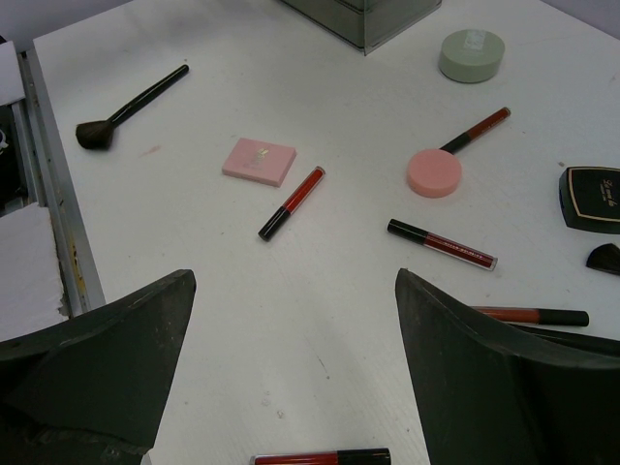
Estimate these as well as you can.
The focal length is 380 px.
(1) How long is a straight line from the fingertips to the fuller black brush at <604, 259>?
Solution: It measures 12.7 inches.
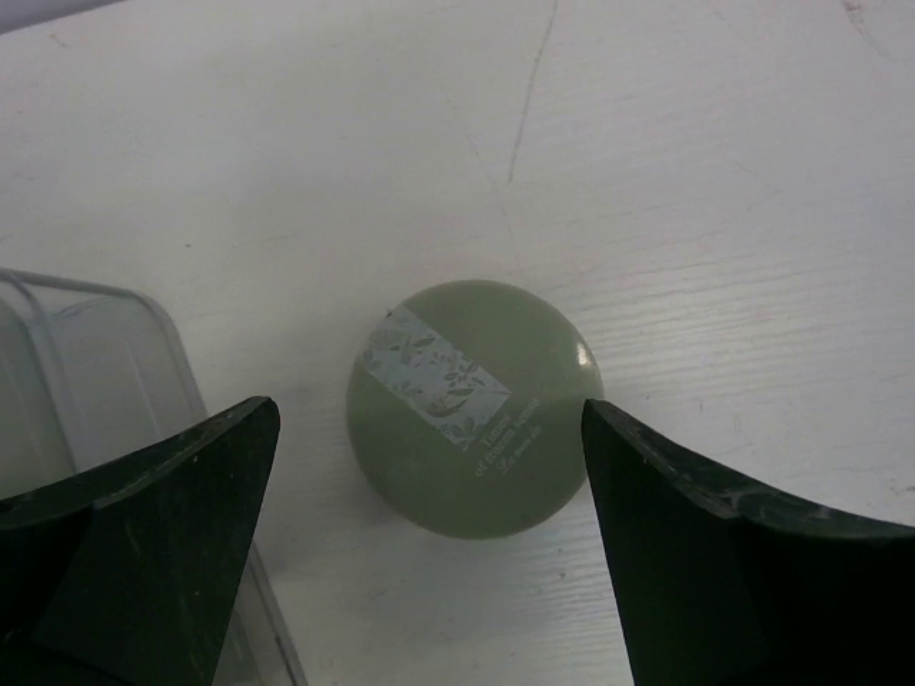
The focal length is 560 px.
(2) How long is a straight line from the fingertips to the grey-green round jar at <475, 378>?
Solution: It measures 0.8 inches.
